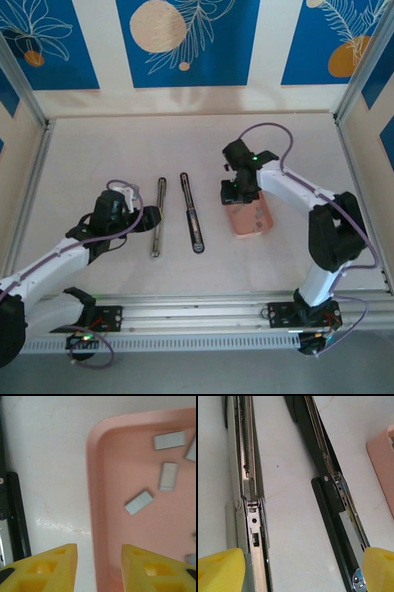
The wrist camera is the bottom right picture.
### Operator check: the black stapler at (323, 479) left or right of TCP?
right

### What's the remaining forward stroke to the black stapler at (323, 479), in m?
around 0.141 metres

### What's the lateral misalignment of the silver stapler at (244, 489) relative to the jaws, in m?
0.050 metres to the left

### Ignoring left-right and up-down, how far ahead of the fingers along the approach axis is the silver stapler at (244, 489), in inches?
around 3.2 inches

